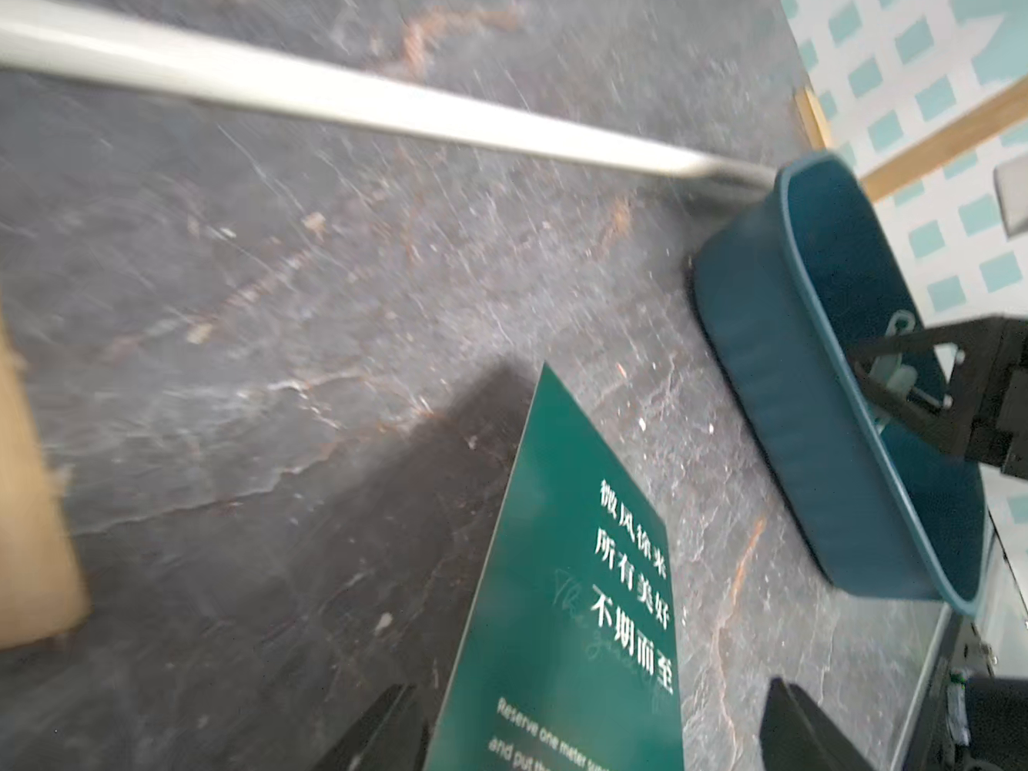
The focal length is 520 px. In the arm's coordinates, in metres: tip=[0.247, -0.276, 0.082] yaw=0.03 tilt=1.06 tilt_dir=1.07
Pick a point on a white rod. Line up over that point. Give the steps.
White rod: at (45, 30)
Going straight down, the gripper lands at: (422, 692)
Error right in the picture: about -0.112 m
Error up in the picture: about 0.130 m
Picture right, in the arm's axes = (cos(yaw), sin(yaw)) = (cos(0.03), sin(0.03)) = (1.000, 0.030)
Picture up, in the arm's axes = (-sin(yaw), cos(yaw)) = (-0.030, 1.000)
Move = error right * picture right + error up * picture up = -0.112 * (1.000, 0.030) + 0.130 * (-0.030, 1.000) = (-0.116, 0.127) m
Target = tip + move = (0.247, -0.276) + (-0.116, 0.127) = (0.131, -0.149) m
Distance to move = sqrt((-0.116)^2 + 0.127^2) = 0.172 m
Lined up to begin with (within 0.02 m)? 0.172 >= 0.02, so no
